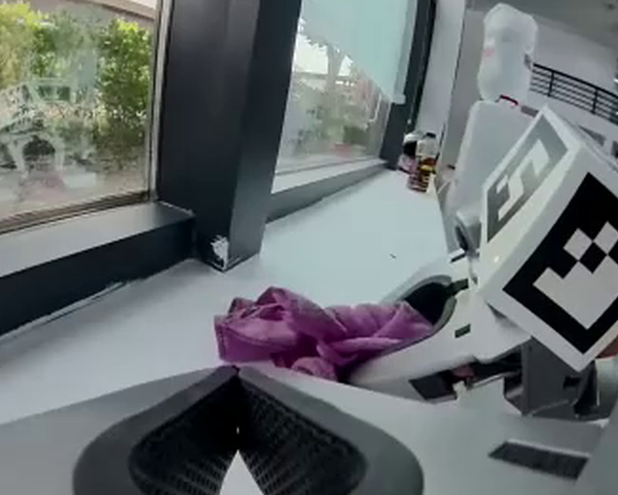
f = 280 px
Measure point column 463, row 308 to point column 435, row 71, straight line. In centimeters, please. 272.7 centimeters
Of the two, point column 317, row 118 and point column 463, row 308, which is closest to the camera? point column 463, row 308
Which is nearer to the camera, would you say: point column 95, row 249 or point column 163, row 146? point column 95, row 249
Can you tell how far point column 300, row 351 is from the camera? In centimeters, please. 17.7 centimeters
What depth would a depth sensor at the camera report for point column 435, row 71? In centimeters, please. 219.9 centimeters
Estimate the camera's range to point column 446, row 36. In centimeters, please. 208.2 centimeters
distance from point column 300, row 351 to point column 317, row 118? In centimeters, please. 65.5 centimeters
